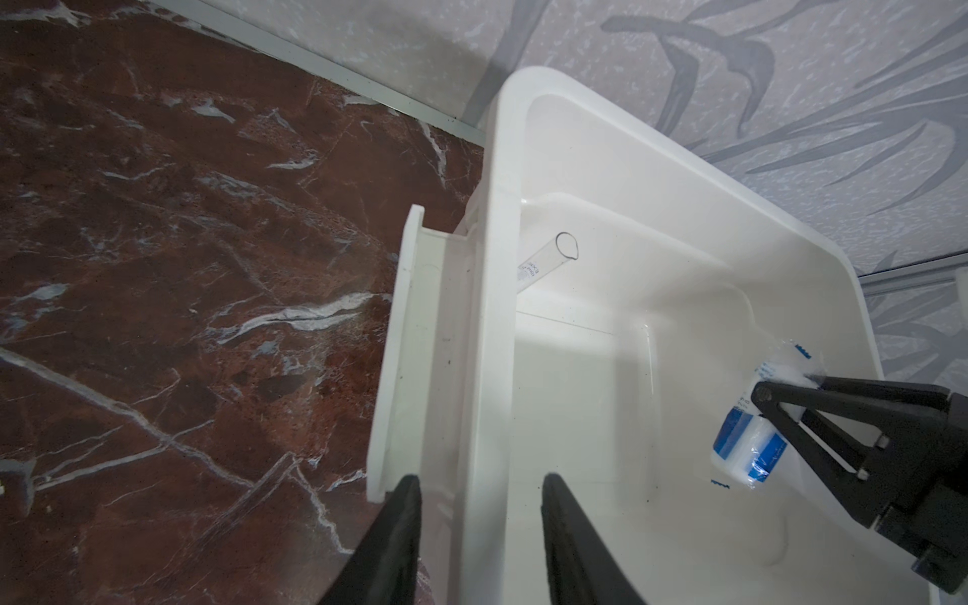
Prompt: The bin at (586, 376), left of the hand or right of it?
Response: Right

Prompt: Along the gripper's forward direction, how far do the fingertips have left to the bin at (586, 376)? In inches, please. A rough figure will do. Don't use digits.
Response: Eight inches

